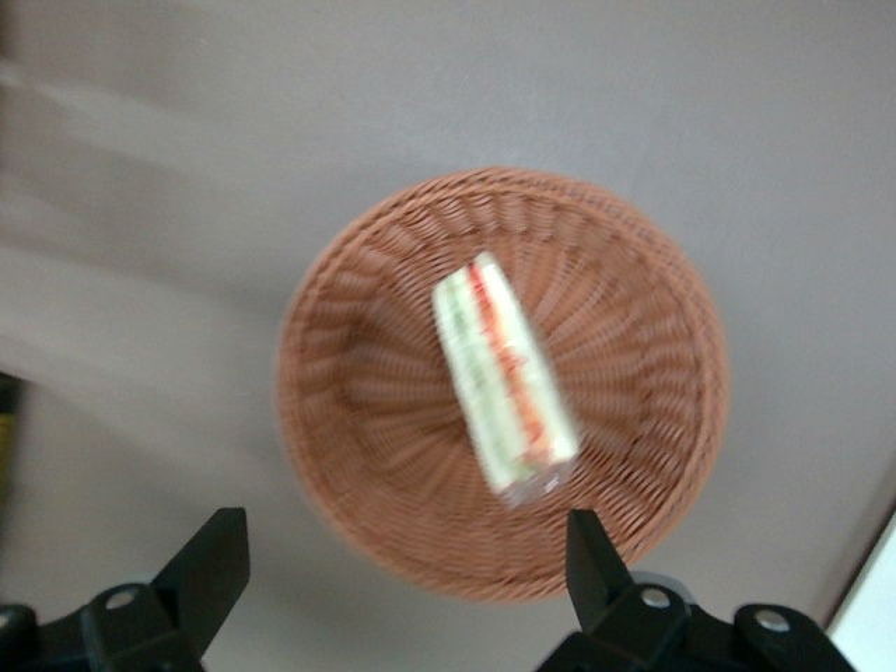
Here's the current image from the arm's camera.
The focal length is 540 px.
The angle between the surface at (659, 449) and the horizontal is 60°.
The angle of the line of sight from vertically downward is 11°.
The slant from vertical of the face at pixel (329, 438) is 36°.
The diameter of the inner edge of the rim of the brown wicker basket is 27.3 cm.
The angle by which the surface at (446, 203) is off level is 62°.
